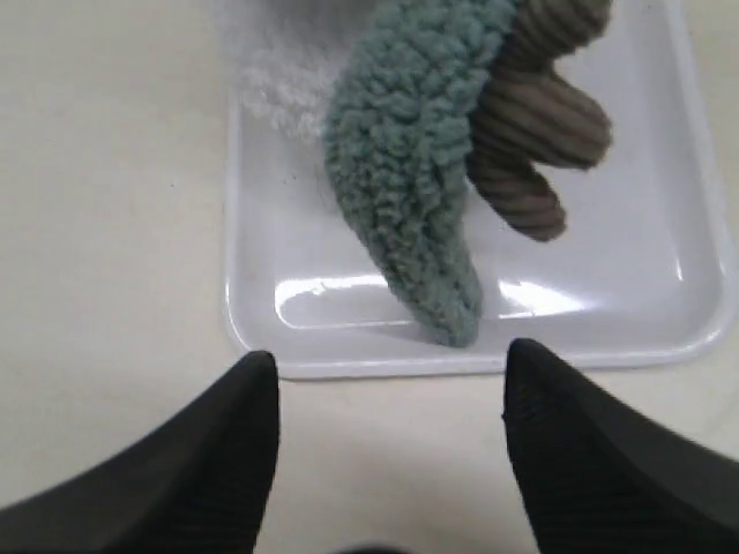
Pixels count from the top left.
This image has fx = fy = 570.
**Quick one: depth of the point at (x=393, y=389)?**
22.5 cm

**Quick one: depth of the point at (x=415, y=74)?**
11.6 cm

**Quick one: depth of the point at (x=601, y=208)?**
23.5 cm

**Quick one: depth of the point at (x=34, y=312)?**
25.6 cm

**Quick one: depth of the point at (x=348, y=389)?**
22.8 cm

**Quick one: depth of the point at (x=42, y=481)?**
23.3 cm

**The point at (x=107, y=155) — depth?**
27.5 cm

